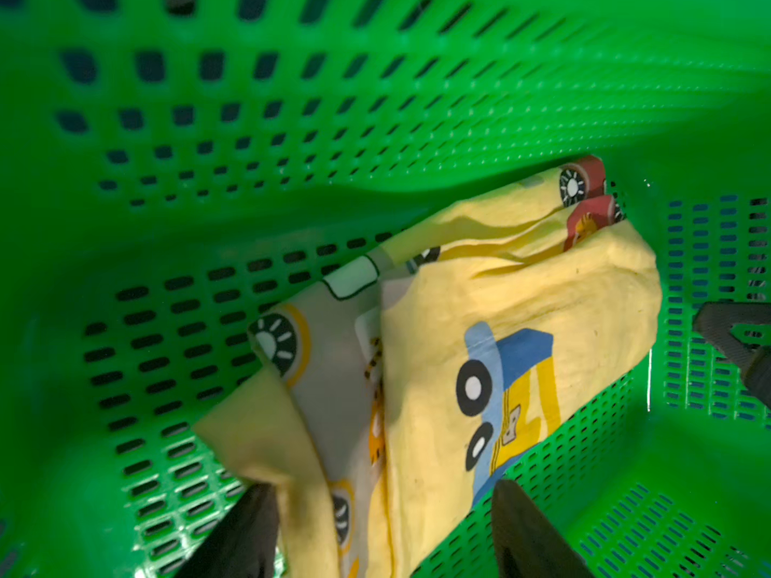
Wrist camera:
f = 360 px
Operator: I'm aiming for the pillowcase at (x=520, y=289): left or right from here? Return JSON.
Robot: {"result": "right"}
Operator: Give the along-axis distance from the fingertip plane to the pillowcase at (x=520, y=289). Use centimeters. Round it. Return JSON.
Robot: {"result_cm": 6}
